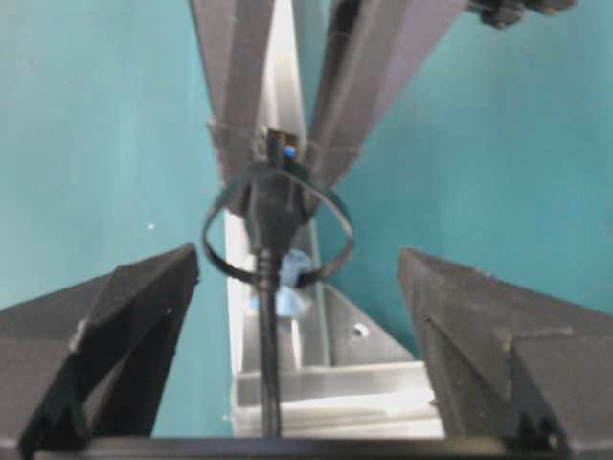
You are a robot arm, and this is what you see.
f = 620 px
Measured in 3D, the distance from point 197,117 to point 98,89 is 0.043 m.
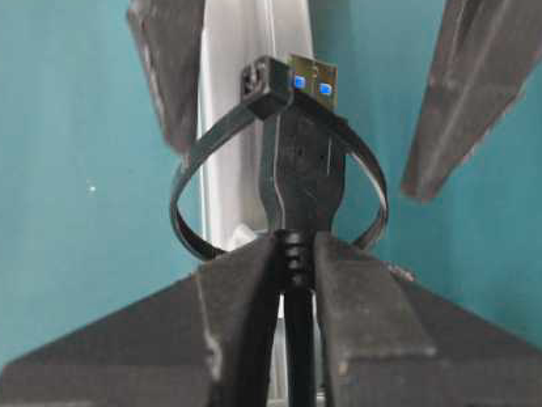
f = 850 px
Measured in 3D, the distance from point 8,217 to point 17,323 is 0.029 m.
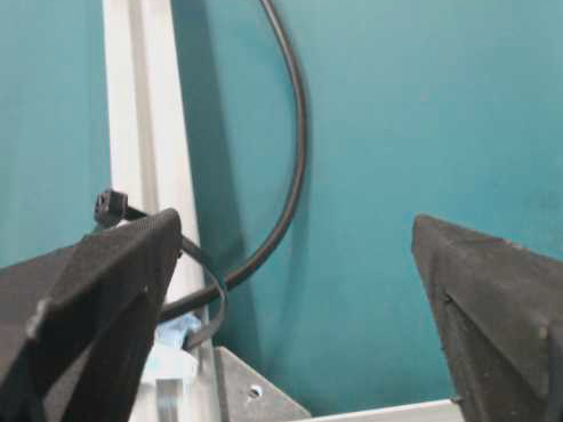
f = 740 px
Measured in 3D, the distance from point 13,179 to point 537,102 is 0.255 m.
